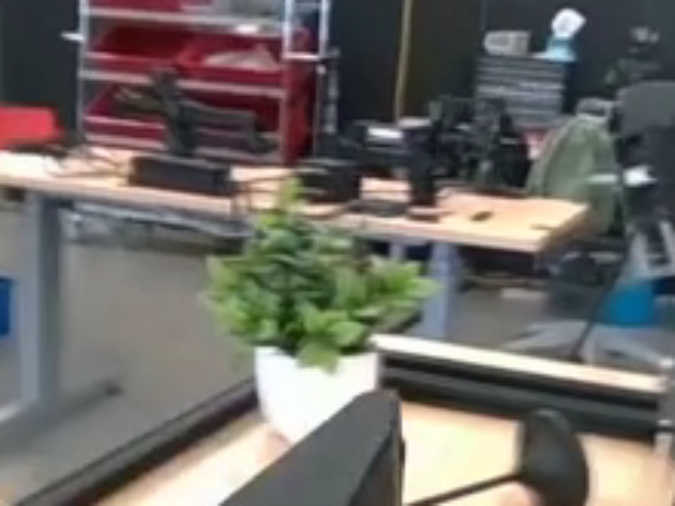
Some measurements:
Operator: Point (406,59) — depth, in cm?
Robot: Roughly 513 centimeters.
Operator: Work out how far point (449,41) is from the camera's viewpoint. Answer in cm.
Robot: The depth is 504 centimeters.
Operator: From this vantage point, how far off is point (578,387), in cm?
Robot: 82 centimeters, roughly.
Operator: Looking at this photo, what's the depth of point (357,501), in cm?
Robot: About 8 centimeters from the camera.
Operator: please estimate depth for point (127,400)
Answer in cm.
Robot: Somewhere near 325 centimeters.
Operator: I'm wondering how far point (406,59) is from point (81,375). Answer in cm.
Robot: Roughly 250 centimeters.
